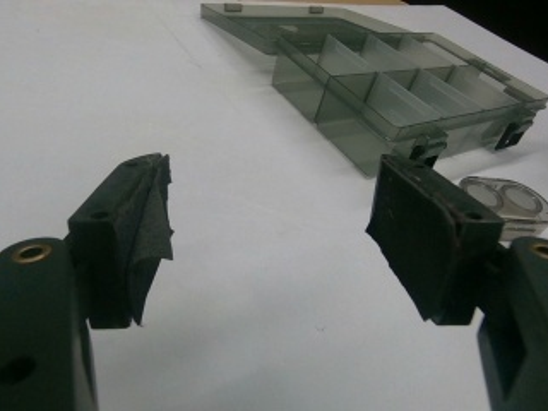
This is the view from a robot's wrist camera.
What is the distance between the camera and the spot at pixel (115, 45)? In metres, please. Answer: Around 0.300 metres.
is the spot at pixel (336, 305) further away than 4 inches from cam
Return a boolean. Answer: True
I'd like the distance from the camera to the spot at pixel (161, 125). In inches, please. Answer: I'd say 9.4 inches.
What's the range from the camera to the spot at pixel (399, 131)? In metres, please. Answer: About 0.224 metres from the camera.
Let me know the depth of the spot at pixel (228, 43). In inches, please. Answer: The spot at pixel (228, 43) sits about 13.9 inches away.
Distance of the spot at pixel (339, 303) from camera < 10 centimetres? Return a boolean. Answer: False
